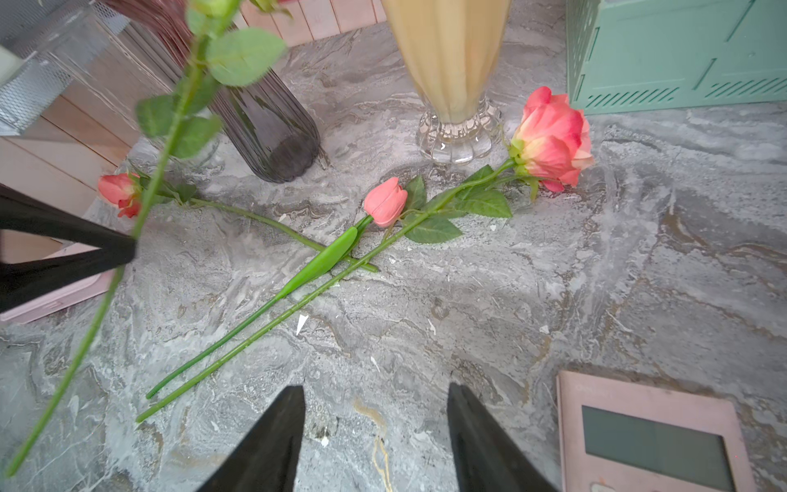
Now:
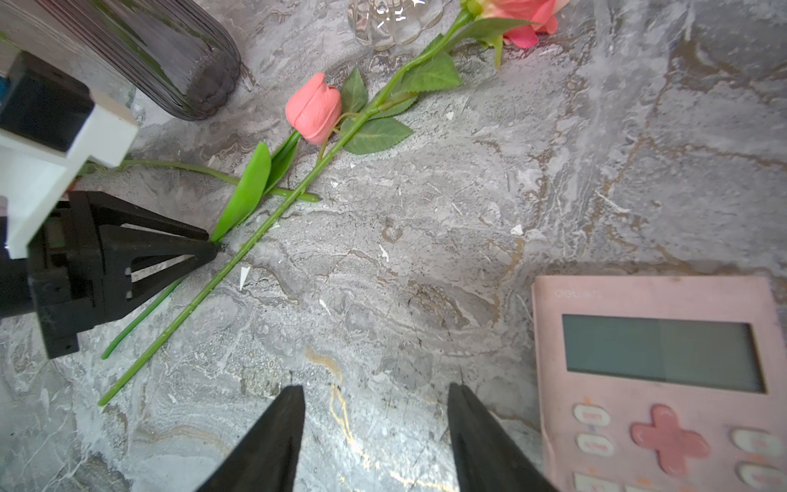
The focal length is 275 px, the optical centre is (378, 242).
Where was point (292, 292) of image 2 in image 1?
[346, 345]
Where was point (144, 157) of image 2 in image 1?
[218, 201]
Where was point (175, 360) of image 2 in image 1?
[223, 389]
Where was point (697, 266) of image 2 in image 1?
[684, 385]
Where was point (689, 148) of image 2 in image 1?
[674, 292]
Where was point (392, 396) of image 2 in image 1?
[432, 455]
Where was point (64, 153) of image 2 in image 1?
moved
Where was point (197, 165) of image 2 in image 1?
[269, 218]
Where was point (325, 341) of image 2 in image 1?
[373, 395]
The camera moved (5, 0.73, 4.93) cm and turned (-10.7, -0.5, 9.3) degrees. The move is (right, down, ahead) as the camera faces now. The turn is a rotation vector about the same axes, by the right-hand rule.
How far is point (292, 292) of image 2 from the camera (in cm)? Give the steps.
Same point in image 1: (346, 345)
Lens distortion: small
Corrected for the turn = (346, 345) rotated by (10.7, 0.5, -9.3) degrees = (362, 293)
Parallax in x = 362 - 292 = 70 px
Pixels from centre = 362 - 378 = -16 px
Depth = (focal length * move right - pixels from centre * move ahead) / parallax = (275 * 5 - (-16) * 4.93) / 70 = (1375 - (-78.88)) / 70 = 1453.88 / 70 = 20.8 cm
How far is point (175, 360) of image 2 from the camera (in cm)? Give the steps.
Same point in image 1: (223, 389)
Lens distortion: small, but non-square pixels can throw off triangulation
Depth: about 24.3 cm
